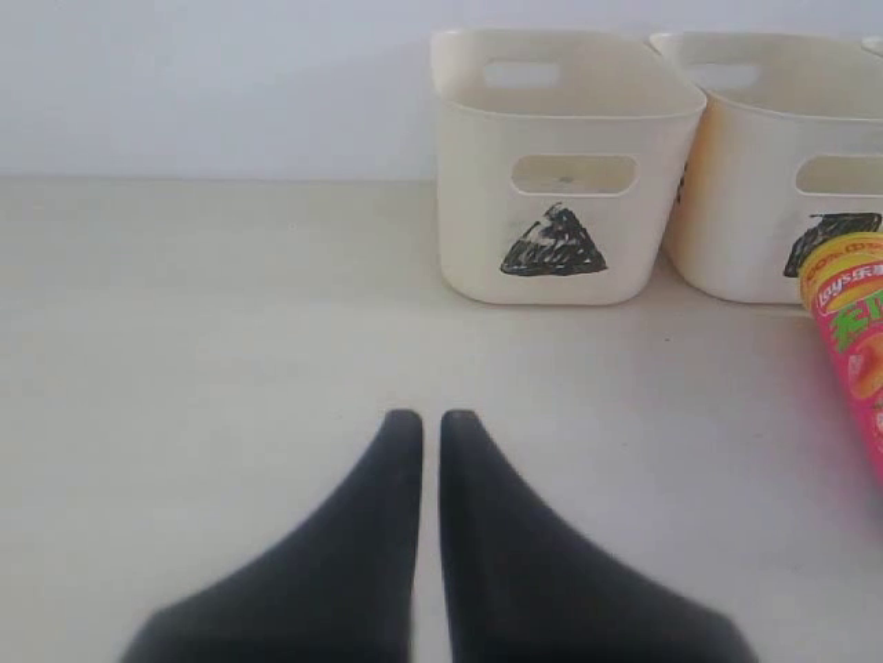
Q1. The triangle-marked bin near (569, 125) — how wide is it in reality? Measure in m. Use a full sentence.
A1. The real-world width of the triangle-marked bin near (569, 125) is close to 0.153 m.

